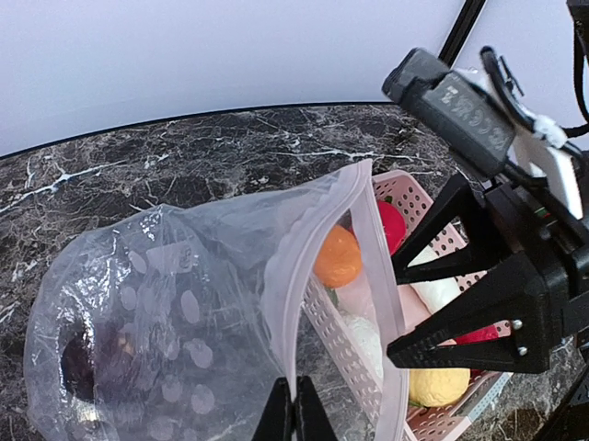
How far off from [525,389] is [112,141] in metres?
0.754

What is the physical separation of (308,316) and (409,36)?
23.73 inches

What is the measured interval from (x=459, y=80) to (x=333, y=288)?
28.8cm

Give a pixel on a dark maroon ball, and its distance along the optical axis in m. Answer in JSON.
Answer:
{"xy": [78, 363], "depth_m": 0.254}

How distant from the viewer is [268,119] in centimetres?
54.6

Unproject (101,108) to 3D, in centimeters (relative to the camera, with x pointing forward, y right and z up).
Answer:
(44.8, -31.3, 19.1)

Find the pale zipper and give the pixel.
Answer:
(317,239)

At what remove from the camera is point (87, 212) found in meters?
0.370

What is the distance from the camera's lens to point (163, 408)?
251 mm

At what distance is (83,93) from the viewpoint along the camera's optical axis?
1.345 ft

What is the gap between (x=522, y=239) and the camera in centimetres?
10.1

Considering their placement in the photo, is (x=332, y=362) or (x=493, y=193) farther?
(x=332, y=362)

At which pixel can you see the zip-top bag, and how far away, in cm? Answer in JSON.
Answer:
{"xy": [166, 303], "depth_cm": 29.0}

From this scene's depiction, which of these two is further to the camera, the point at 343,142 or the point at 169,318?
the point at 343,142

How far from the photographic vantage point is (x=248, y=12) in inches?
16.65

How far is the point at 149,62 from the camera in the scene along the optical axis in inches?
16.73

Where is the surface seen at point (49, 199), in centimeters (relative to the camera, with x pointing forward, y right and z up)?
(36.6, -34.3, 3.2)

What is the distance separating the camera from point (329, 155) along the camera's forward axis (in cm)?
52.2

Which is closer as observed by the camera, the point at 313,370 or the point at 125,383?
the point at 125,383
